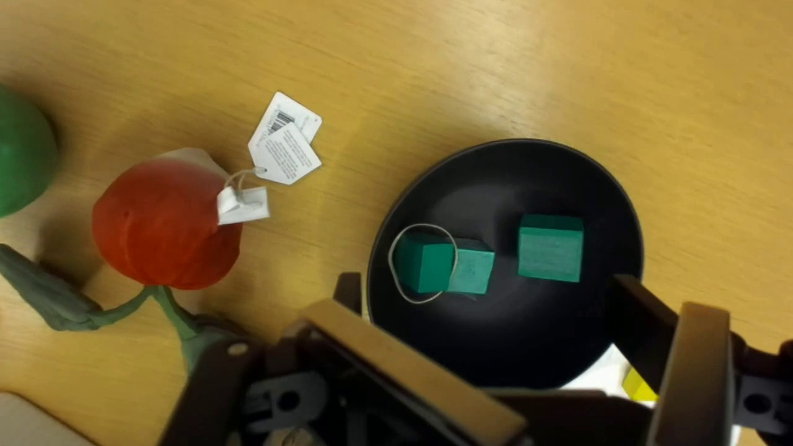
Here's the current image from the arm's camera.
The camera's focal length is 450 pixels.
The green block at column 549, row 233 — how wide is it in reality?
1.6 inches
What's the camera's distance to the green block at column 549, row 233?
11.6 inches
